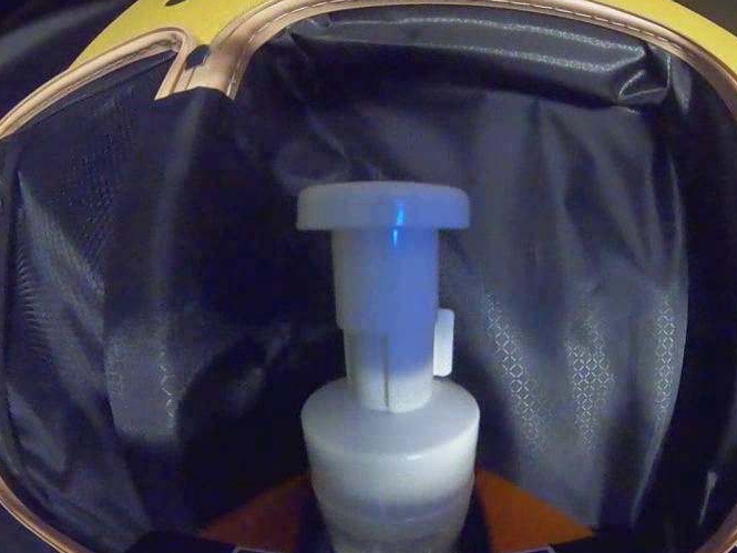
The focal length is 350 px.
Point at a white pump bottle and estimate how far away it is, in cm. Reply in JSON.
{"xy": [388, 425], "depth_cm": 7.5}
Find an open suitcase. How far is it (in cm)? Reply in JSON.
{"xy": [574, 270], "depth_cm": 12.2}
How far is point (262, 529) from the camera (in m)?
0.074
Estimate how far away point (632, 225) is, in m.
0.118
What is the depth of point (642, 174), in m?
0.119
